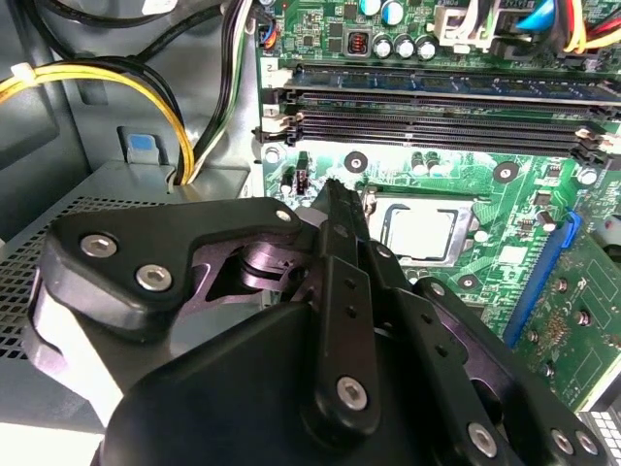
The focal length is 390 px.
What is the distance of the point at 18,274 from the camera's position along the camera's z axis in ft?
0.479

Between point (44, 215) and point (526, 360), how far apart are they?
0.272 meters

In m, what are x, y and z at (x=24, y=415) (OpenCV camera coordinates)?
(-0.075, 0.048, 0.099)

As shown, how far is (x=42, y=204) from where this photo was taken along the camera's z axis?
19.6cm

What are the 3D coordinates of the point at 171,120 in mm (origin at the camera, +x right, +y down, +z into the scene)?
(-56, -44, 154)

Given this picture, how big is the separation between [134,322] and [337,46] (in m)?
0.144

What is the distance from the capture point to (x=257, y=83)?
17.9 cm

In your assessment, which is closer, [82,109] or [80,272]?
[80,272]

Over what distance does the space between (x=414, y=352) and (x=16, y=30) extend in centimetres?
21.3

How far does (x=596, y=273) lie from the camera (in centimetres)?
17.4

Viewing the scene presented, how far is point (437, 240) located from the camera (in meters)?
0.214

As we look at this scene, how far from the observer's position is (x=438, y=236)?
21.2cm

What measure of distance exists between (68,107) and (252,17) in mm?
119

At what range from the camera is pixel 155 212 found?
8.8cm

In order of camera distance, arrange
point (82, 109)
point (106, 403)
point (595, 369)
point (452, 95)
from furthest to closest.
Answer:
point (82, 109) > point (595, 369) > point (452, 95) > point (106, 403)

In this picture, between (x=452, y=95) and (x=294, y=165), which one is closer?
(x=452, y=95)

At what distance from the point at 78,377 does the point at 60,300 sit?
1.5cm

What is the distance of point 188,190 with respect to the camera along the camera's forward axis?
7.75 inches

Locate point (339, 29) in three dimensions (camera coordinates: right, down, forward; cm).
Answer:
(1.2, -8.5, 16.2)

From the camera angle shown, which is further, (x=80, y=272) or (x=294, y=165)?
(x=294, y=165)

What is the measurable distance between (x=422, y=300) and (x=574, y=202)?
0.145 meters

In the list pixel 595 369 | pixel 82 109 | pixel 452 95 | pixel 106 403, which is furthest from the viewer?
pixel 82 109

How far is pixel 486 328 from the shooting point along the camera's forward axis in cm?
11.0
